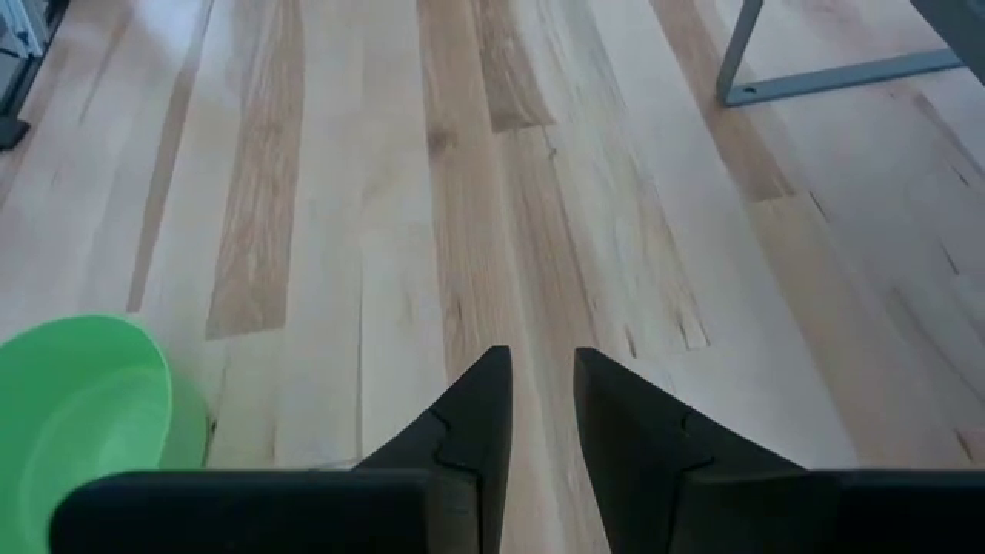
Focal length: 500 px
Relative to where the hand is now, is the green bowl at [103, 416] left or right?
left
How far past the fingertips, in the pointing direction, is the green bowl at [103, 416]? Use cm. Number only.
11.9
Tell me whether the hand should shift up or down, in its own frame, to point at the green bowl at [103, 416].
down
